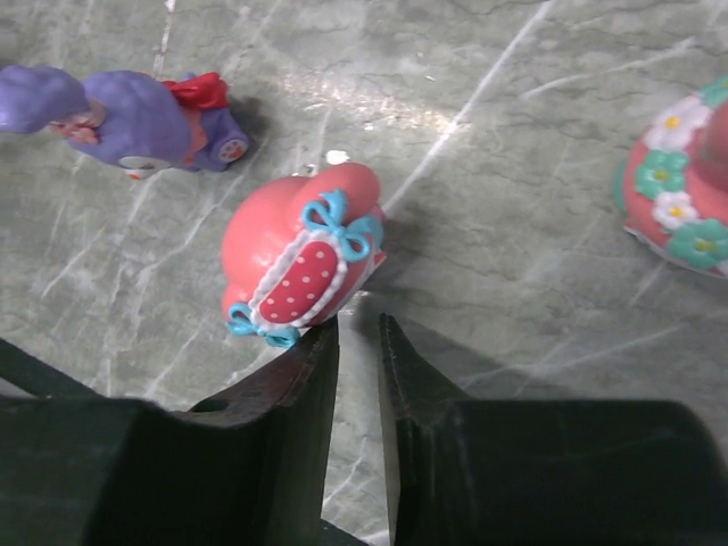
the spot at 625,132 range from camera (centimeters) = 13.0
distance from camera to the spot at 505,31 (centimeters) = 13.7
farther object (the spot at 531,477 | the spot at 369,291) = spot at 369,291
